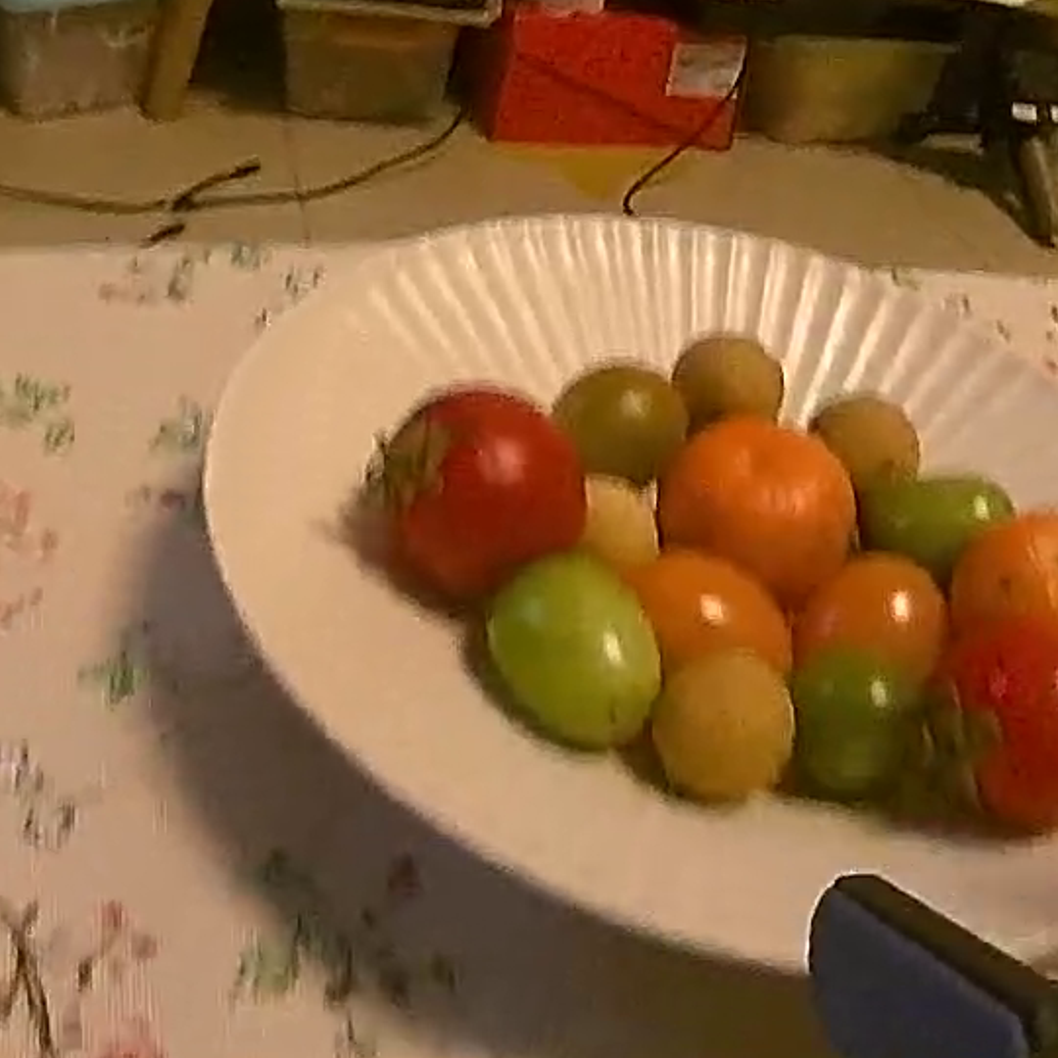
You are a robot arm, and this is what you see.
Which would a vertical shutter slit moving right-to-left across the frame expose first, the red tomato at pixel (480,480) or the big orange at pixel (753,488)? The big orange.
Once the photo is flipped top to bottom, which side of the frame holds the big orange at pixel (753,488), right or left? Right.
